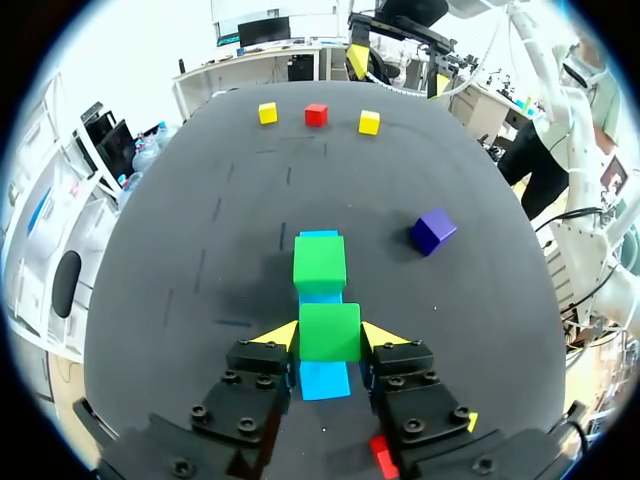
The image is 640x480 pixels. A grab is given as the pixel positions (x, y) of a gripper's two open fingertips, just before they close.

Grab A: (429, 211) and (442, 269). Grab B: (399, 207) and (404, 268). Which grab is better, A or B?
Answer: A

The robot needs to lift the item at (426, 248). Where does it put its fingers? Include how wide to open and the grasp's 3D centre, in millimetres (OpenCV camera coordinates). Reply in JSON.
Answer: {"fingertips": [[403, 224], [452, 249]], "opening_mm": 58, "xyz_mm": [100, -7, 196]}

